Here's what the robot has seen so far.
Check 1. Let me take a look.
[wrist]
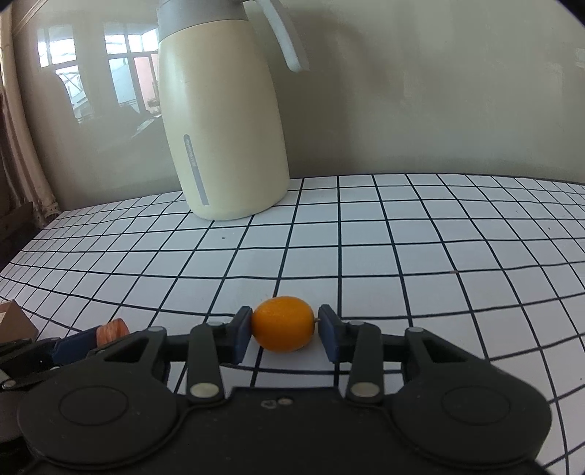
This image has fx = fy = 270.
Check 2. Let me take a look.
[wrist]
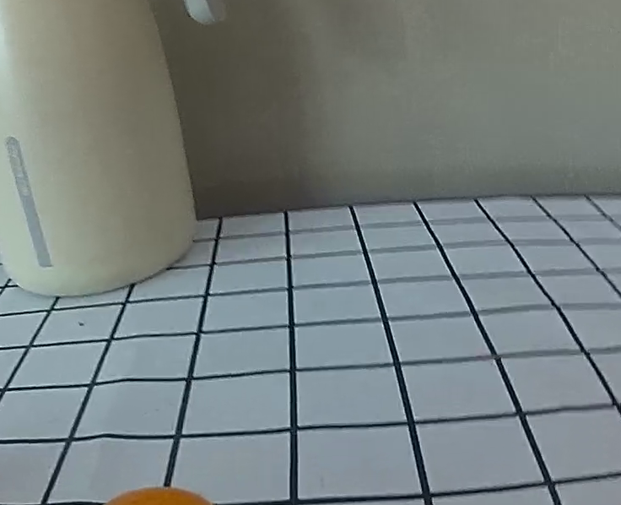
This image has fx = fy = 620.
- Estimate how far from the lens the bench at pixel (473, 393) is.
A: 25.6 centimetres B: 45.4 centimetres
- A
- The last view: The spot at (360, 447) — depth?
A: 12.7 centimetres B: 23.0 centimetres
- B
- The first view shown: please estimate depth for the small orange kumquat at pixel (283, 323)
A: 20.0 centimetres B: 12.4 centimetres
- B
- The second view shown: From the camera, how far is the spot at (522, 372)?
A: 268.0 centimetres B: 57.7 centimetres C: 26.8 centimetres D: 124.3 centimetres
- C
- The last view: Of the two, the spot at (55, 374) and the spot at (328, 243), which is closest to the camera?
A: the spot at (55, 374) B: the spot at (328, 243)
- A
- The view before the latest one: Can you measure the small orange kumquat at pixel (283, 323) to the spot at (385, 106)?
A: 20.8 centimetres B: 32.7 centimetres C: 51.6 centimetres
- B
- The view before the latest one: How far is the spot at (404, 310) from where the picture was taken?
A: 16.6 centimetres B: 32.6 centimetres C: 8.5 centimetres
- A
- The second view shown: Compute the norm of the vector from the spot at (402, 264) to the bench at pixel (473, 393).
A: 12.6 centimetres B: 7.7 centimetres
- A
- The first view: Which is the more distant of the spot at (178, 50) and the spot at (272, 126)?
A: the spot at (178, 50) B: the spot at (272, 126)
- B
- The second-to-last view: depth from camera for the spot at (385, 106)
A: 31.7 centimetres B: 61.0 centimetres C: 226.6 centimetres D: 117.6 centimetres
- A
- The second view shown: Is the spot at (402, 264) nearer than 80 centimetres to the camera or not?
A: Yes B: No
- A
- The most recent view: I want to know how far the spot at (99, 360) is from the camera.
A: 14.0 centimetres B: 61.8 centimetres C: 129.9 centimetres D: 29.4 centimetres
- D
